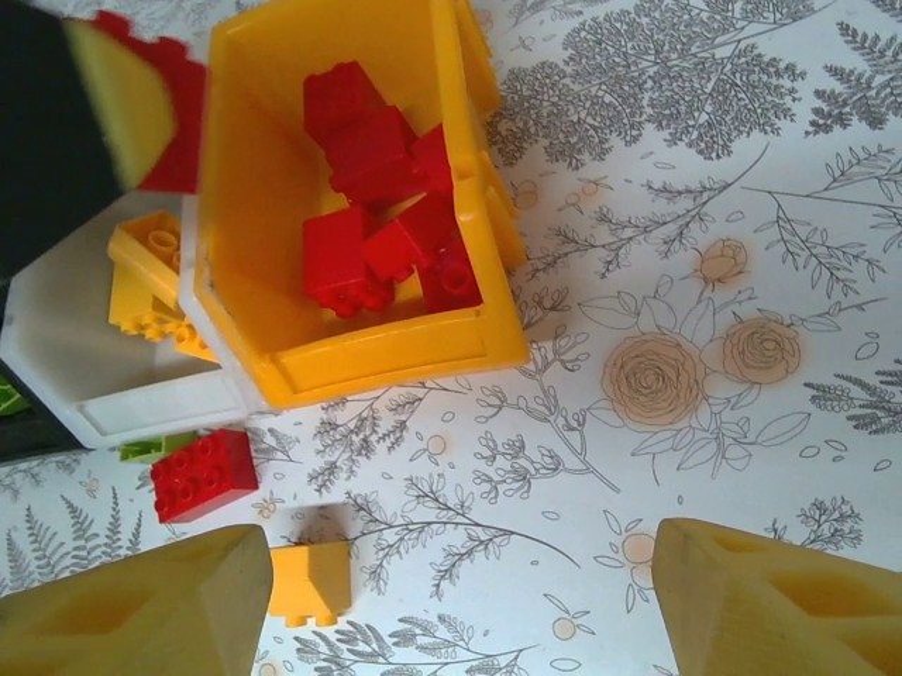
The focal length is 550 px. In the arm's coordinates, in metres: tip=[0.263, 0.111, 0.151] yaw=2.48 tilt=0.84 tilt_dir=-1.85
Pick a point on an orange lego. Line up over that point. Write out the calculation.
Orange lego: at (312, 573)
Spot straight below the gripper: (594, 530)
Error right in the image ≈ -0.110 m
Error up in the image ≈ -0.015 m
Image right, in the arm's axes = (cos(yaw), sin(yaw)) = (cos(2.48), sin(2.48)) = (-0.789, 0.614)
Image up, in the arm's axes = (-sin(yaw), cos(yaw)) = (-0.614, -0.789)
Move = error right × image right + error up × image up = -0.110 × (-0.789, 0.614) + (-0.015) × (-0.614, -0.789) = (0.096, -0.056) m
Target = tip + move = (0.263, 0.111) + (0.096, -0.056) = (0.359, 0.055) m
Length of the move = √(0.096² + (-0.056)²) = 0.111 m
Lined up to begin with (within 0.02 m)? 0.111 ≥ 0.02, so no
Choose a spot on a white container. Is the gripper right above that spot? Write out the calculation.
White container: at (73, 352)
Spot straight below the gripper: (594, 530)
Error right in the image ≈ -0.246 m
Error up in the image ≈ 0.090 m
Image right, in the arm's axes = (cos(yaw), sin(yaw)) = (cos(2.48), sin(2.48)) = (-0.789, 0.614)
Image up, in the arm's axes = (-sin(yaw), cos(yaw)) = (-0.614, -0.789)
Move = error right × image right + error up × image up = -0.246 × (-0.789, 0.614) + 0.090 × (-0.614, -0.789) = (0.139, -0.222) m
Target = tip + move = (0.263, 0.111) + (0.139, -0.222) = (0.402, -0.111) m
Length of the move = √(0.139² + (-0.222)²) = 0.262 m
Lined up (within 0.02 m)? 0.262 ≥ 0.02, so no
